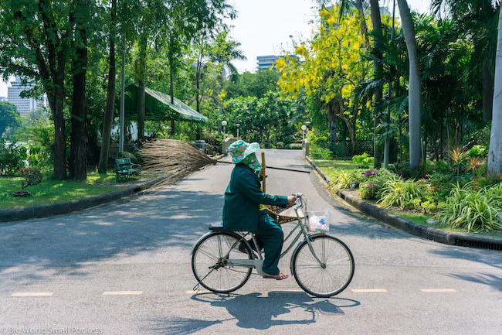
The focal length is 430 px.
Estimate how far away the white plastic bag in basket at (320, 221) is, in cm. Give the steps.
Edges: (307, 221), (329, 221)
Real span ≈ 23.6 cm
Span in pixels = 329 − 307 = 22 px
Distance from the camera = focal length × real span ÷ span in pixels = 430 × 23.6 ÷ 22 = 461.3 cm
